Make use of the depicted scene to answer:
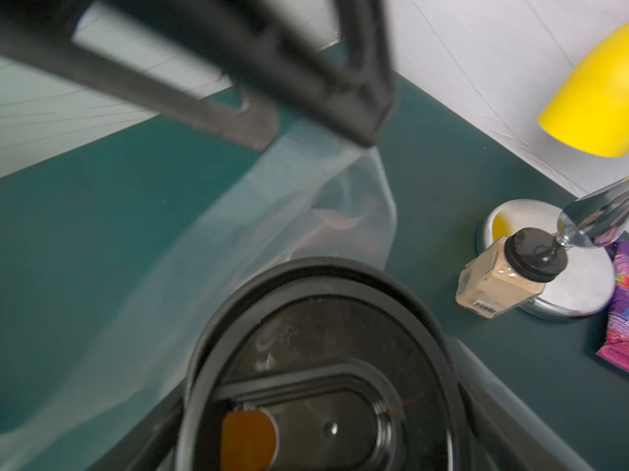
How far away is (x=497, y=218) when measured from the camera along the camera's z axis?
0.342m

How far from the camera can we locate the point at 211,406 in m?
0.068

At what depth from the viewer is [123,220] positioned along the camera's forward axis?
1.138ft

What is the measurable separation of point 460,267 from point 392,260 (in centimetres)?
8.6

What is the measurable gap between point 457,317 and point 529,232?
11.6 cm

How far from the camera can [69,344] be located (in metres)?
0.274

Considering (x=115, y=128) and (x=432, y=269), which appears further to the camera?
(x=115, y=128)

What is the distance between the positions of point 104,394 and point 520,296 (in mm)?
398

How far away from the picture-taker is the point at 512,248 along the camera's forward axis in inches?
8.95

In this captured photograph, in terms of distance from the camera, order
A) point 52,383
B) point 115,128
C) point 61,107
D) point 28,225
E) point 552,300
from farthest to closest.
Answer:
point 115,128 → point 61,107 → point 28,225 → point 552,300 → point 52,383

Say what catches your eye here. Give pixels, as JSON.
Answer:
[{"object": "lid", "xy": [315, 359]}]

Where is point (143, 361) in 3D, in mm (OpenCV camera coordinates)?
(-170, 116, 268)

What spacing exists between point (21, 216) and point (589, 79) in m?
0.649

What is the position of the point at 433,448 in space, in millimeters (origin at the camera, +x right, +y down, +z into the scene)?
(31, 52, 69)

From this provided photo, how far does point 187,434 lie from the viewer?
63 millimetres

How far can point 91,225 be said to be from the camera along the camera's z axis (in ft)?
1.122

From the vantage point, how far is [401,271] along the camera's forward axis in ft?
1.065

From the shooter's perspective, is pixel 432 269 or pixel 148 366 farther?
pixel 432 269
